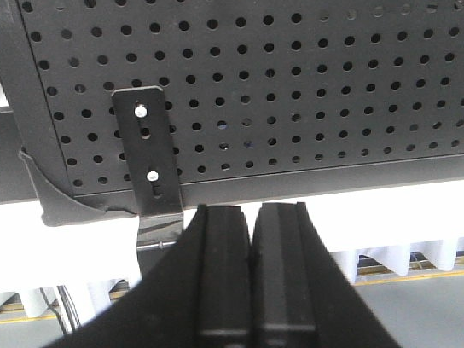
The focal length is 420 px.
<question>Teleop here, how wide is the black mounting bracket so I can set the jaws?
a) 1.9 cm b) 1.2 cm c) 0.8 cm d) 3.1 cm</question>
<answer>d</answer>
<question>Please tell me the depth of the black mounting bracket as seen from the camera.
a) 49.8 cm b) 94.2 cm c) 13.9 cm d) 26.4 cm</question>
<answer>d</answer>
